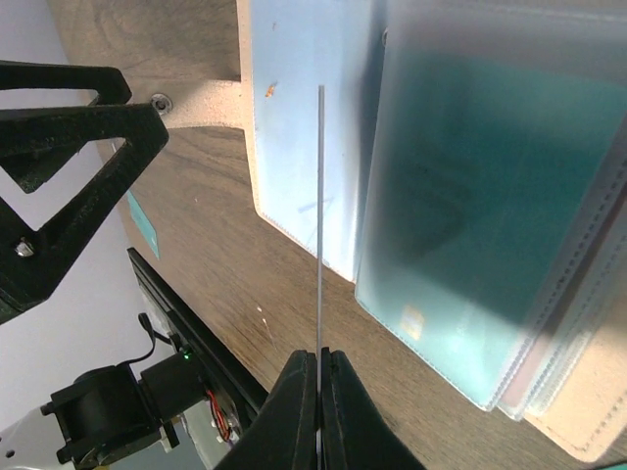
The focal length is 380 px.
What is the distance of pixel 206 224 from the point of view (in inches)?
11.02

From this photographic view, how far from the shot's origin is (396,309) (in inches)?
4.80

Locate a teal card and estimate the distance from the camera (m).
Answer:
(490,196), 0.085 m

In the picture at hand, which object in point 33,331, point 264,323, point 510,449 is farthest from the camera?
point 33,331

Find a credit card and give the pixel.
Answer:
(320, 216)

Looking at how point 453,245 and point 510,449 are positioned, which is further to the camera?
point 510,449

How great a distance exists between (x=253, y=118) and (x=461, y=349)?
0.396ft

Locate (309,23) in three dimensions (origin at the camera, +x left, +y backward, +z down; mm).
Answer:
(1, -119, -67)

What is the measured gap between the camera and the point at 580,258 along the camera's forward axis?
2.95 inches

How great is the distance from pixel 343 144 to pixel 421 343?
67 mm

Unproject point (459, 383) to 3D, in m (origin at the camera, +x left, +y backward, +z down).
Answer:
(-0.043, -0.109, 0.043)

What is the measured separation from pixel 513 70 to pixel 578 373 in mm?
69

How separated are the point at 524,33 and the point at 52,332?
75.6cm

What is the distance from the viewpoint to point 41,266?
131mm

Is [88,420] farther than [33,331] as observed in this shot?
No

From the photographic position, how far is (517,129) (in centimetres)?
7.6

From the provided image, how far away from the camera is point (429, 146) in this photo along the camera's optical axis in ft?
0.305

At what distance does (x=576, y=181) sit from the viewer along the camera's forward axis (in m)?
0.071

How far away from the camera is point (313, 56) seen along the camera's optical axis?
122 millimetres
